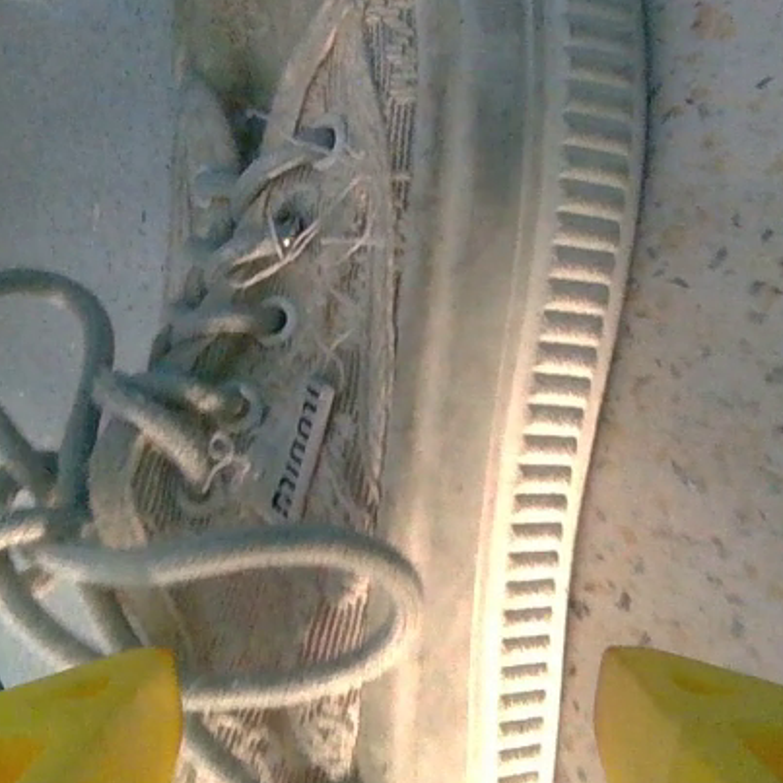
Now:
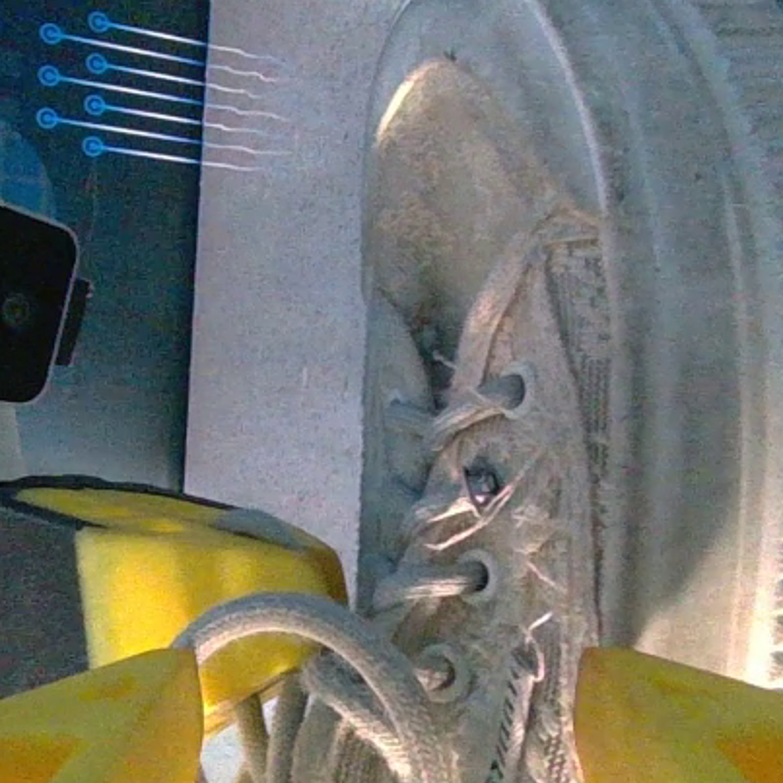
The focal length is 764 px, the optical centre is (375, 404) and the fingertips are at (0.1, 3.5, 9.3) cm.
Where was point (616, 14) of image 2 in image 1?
out of view
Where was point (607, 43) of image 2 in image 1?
out of view
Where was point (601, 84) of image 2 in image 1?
out of view
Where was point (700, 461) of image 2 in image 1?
[488, 196]
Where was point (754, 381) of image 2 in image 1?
[535, 132]
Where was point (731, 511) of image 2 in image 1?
[509, 243]
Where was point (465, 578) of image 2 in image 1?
[264, 320]
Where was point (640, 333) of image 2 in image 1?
[443, 77]
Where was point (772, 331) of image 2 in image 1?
[552, 91]
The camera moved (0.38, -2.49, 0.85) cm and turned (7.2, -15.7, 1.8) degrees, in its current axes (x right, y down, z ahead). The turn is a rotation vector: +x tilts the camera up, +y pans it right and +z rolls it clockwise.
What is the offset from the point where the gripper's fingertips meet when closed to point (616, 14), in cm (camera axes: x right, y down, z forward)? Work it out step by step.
In image 1: out of view, so can't triangulate
Depth ≈ 10.8 cm
Right of the camera = (x - centre x) · depth / focal length = (616 - 375) · 10.8 / 764 = 3.4 cm
Down from the camera = (y - centre y) · depth / focal length = (14 - 404) · 10.8 / 764 = -5.5 cm
From the fingertips = (right, down, depth) - fingertips = (3.4, -5.5, 10.8) - (0.1, 3.5, 9.3) = (3.3, -9.0, 1.5) cm
Between the fingers? no
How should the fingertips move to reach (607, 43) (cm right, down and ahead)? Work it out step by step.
In image 1: out of view, so can't triangulate
Depth ≈ 10.7 cm
Right of the camera = (x - centre x) · depth / focal length = (607 - 375) · 10.7 / 764 = 3.2 cm
Down from the camera = (y - centre y) · depth / focal length = (43 - 404) · 10.7 / 764 = -5.1 cm
From the fingertips = (right, down, depth) - fingertips = (3.2, -5.1, 10.7) - (0.1, 3.5, 9.3) = (3.1, -8.6, 1.4) cm
Between the fingers? no
